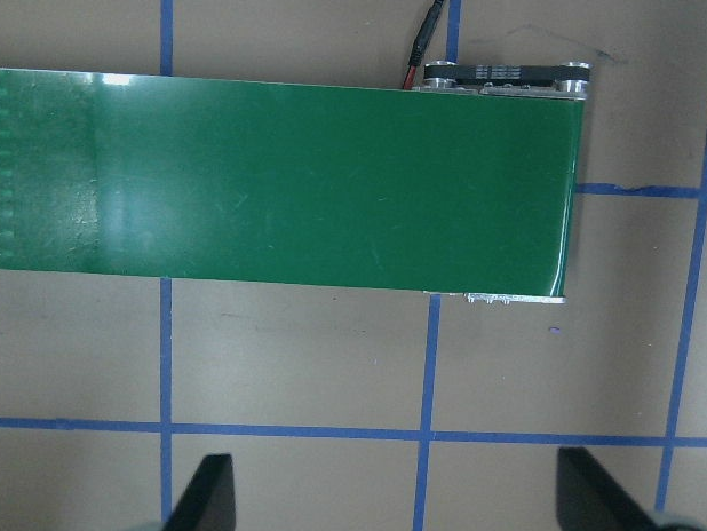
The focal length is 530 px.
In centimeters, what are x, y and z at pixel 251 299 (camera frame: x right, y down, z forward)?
(-9.3, 3.1, 47.9)

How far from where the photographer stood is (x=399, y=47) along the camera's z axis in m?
0.45

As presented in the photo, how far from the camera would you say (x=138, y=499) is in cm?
50.7

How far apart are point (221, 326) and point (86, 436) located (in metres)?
0.17

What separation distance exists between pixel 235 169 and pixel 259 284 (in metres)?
0.12

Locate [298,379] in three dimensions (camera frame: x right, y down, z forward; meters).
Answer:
(-0.052, 0.106, 0.493)

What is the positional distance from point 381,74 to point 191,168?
180 mm

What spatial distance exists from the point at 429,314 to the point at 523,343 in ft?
0.31

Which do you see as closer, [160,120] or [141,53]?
[160,120]

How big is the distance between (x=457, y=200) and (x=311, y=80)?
0.541 ft

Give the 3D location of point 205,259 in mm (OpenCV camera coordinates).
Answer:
(-112, -5, 400)

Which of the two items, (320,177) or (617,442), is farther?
(617,442)

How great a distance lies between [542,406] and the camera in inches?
19.86

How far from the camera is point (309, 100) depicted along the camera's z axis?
0.38 metres

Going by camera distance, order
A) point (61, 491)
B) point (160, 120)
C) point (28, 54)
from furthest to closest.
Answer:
point (61, 491) > point (28, 54) > point (160, 120)

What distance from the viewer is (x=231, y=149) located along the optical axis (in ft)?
1.28

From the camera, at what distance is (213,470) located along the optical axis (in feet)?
0.43

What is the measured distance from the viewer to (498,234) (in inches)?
15.95

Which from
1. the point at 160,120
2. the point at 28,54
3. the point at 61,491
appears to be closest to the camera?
the point at 160,120

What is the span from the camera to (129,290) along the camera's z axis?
0.47 metres

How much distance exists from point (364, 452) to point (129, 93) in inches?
14.59

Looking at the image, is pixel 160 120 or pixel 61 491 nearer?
pixel 160 120

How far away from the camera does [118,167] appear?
38.9cm
